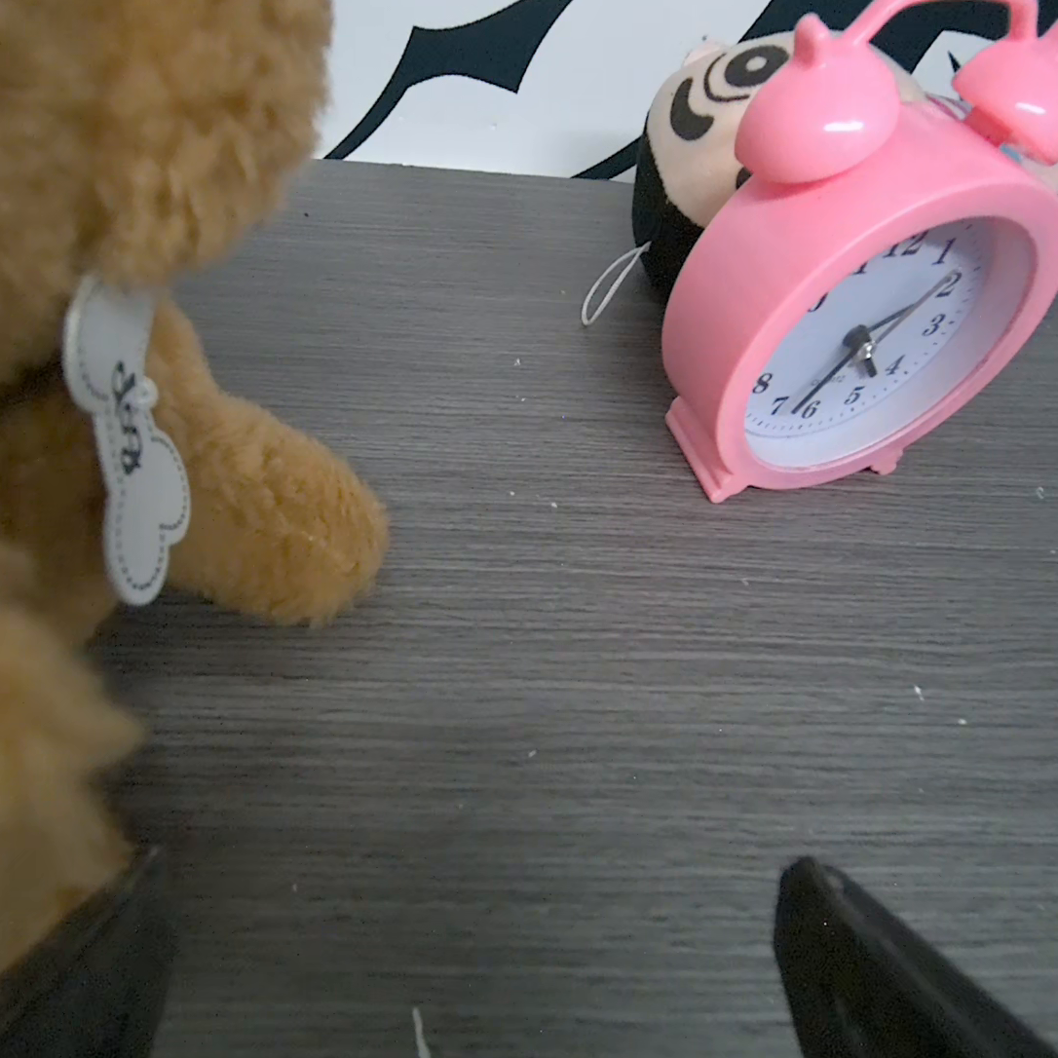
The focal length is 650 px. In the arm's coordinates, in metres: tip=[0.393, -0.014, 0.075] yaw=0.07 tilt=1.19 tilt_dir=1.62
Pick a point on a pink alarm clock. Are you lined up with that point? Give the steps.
Pink alarm clock: pixel (855, 327)
Going straight down, the gripper lands at: (448, 982)
Error right in the picture ≈ 0.110 m
Error up in the picture ≈ 0.140 m
Picture right, in the arm's axes = (cos(yaw), sin(yaw)) = (cos(0.07), sin(0.07)) = (0.998, 0.070)
Picture up, in the arm's axes = (-sin(yaw), cos(yaw)) = (-0.070, 0.998)
Move = error right * picture right + error up * picture up = 0.110 * (0.998, 0.070) + 0.140 * (-0.070, 0.998) = (0.100, 0.147) m
Goal = tip + move = (0.393, -0.014) + (0.100, 0.147) = (0.493, 0.133) m
Distance to move = sqrt(0.100^2 + 0.147^2) = 0.178 m
Lined up (within 0.02 m)? 0.178 >= 0.02, so no
